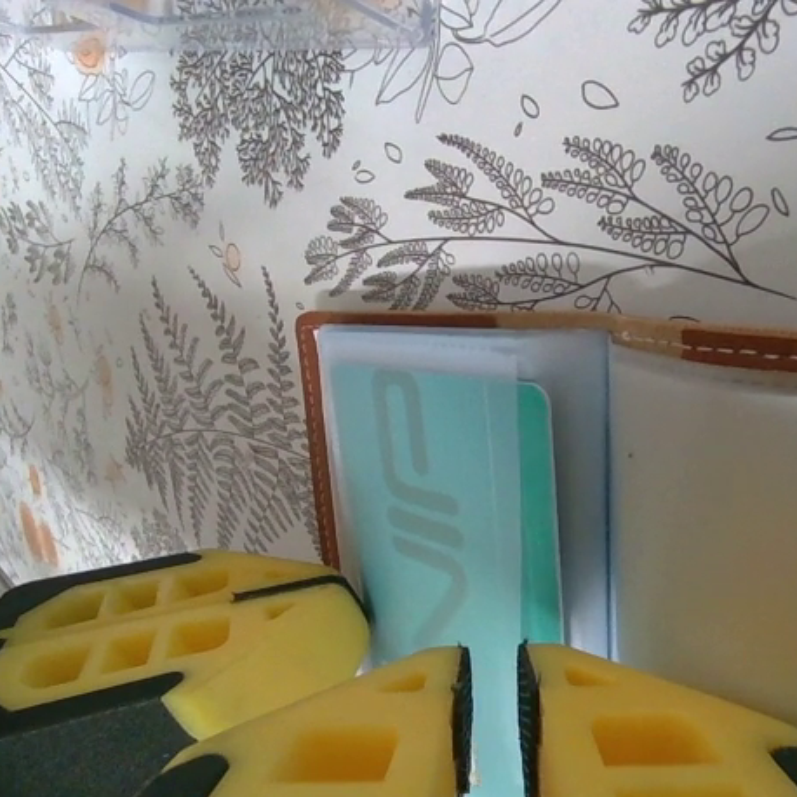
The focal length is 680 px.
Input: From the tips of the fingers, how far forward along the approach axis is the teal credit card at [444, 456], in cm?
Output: Around 3.2 centimeters to go.
